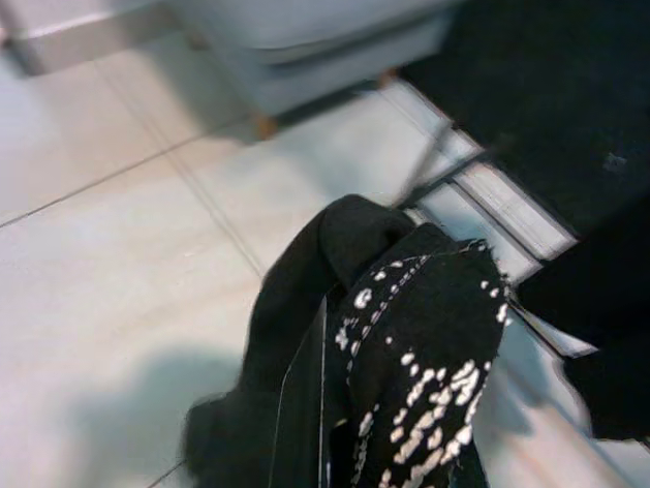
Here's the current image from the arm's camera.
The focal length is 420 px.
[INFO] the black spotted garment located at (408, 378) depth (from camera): 67 mm.
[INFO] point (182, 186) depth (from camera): 842 mm.
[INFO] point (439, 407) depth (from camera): 66 mm.
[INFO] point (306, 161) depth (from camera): 900 mm.
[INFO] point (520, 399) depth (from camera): 749 mm.
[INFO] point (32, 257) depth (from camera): 757 mm.
